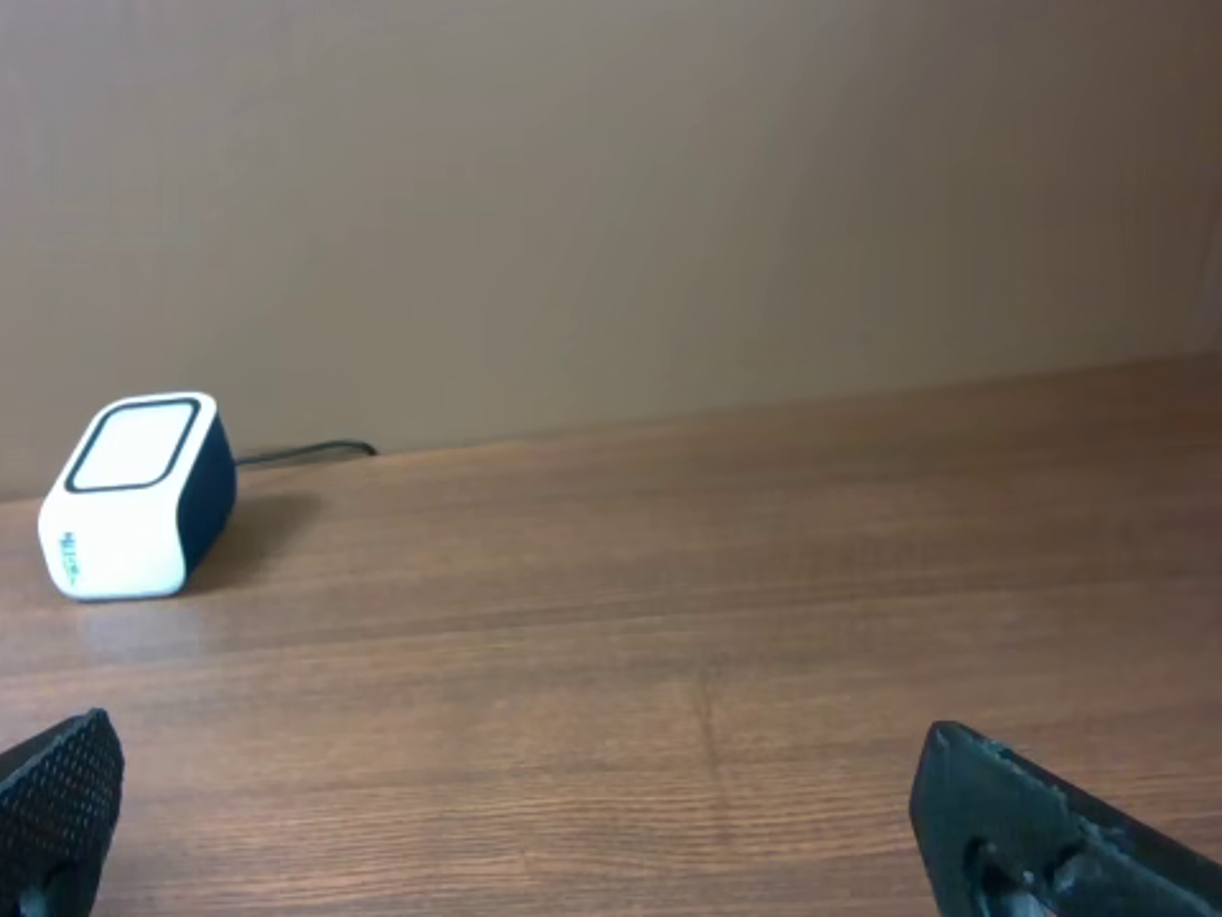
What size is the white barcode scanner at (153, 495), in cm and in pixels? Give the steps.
Real size ≈ 11.3 cm
Edge pixels: (45, 501), (235, 491)
Size in the image = √((235 - 45)² + (501 - 491)²) = 190 px
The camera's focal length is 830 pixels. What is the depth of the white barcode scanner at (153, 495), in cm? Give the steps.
Depth = focal length × real size / size in the image = 830 × 11.3 / 190 = 49.4 cm
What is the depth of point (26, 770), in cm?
7.7
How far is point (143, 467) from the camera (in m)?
0.500
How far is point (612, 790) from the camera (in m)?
0.320
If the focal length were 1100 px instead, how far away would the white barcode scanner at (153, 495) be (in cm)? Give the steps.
Depth = focal length × real size / size in the image = 1100 × 11.3 / 190 = 65.4 cm
